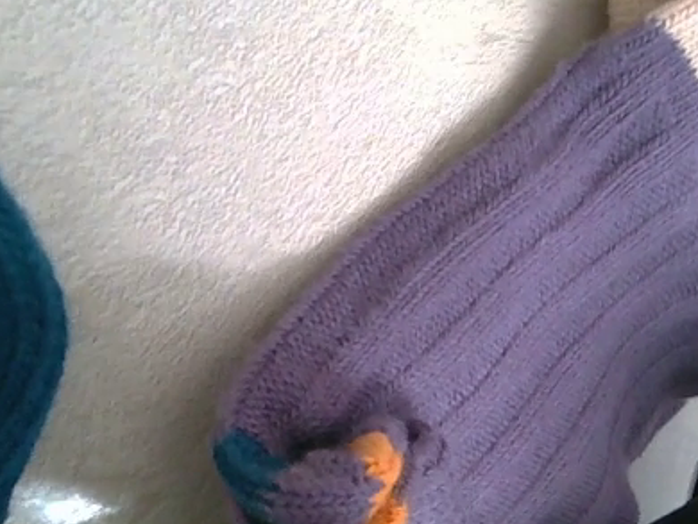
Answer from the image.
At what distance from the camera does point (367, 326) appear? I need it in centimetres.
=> 9.6 cm
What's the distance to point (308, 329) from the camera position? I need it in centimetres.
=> 9.2 cm
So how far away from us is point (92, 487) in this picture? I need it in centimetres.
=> 8.0 cm
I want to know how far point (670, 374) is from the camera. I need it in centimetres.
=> 15.0 cm
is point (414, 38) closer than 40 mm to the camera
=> no
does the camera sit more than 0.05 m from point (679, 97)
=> yes
